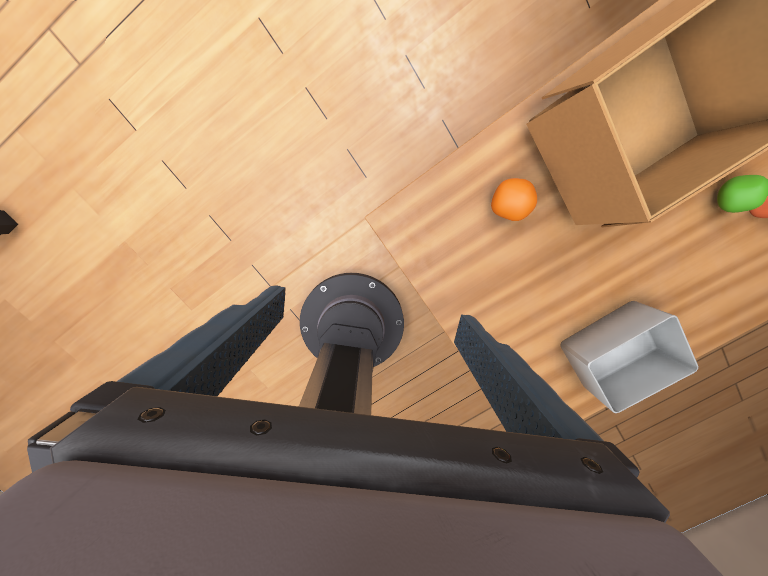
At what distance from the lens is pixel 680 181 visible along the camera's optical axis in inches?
14.71

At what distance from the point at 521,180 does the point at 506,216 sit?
0.187ft

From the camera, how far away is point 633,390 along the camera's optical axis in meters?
0.52

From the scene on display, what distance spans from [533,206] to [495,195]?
60mm

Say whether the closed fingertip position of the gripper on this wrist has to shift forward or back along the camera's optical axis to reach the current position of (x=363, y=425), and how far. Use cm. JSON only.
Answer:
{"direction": "back", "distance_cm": 13.6}

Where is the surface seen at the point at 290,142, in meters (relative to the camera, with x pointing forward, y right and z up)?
(1.107, -0.371, 0.577)

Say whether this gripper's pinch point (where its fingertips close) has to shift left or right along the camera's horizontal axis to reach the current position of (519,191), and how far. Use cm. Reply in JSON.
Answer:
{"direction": "right", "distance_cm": 21.7}

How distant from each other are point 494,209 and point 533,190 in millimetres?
61

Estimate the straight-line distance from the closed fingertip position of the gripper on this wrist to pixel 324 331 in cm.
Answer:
102.2

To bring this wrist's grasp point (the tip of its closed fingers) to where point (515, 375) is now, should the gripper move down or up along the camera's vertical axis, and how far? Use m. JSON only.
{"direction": "down", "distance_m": 0.021}

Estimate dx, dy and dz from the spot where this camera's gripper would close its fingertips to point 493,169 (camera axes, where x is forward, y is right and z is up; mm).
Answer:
(254, 189, 217)

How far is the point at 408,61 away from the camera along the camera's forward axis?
104.1cm

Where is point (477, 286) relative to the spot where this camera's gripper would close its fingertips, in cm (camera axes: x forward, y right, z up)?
(31.0, 18.1, 2.3)

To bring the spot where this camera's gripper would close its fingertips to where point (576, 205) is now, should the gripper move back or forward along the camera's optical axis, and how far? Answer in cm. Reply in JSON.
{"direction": "forward", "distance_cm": 22.4}

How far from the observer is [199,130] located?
1.09 m

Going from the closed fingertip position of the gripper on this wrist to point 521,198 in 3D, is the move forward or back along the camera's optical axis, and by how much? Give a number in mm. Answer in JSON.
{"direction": "forward", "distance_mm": 222}

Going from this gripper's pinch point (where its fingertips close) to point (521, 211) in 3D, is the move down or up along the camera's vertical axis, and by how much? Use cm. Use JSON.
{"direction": "up", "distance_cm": 14.1}

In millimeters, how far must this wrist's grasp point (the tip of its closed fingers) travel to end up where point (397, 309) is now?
1065

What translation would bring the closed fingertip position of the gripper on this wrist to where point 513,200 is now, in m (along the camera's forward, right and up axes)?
(0.226, 0.209, 0.156)

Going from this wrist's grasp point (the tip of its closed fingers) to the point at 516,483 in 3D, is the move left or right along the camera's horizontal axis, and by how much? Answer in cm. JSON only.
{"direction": "right", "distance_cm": 3.8}
